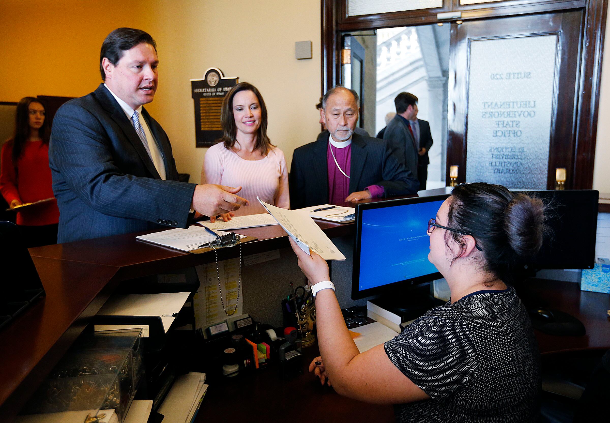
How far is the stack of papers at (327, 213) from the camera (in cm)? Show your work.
Opposite edges: (291, 210), (354, 218)
Actual span ≈ 22.9 cm
Span in the image = √((354 - 291)² + (218 - 210)²) = 64 px
Focal length ≈ 440 px
Depth = focal length × actual span / span in the image = 440 × 22.9 / 64 = 157.4 cm
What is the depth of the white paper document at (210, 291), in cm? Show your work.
Opposite edges: (219, 261), (218, 322)
Actual span ≈ 18.9 cm
Span in the image = √((219 - 218)² + (322 - 261)²) = 61 px
Depth = focal length × actual span / span in the image = 440 × 18.9 / 61 = 136.3 cm
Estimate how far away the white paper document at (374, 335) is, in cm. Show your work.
Opposite edges: (358, 350), (397, 333)
Actual span ≈ 13.7 cm
Span in the image = √((397 - 358)² + (350 - 333)²) = 43 px
Depth = focal length × actual span / span in the image = 440 × 13.7 / 43 = 140.2 cm
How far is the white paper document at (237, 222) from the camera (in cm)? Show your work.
Opposite edges: (204, 226), (274, 218)
Actual span ≈ 22.4 cm
Span in the image = √((274 - 204)² + (226 - 218)²) = 70 px
Depth = focal length × actual span / span in the image = 440 × 22.4 / 70 = 140.8 cm
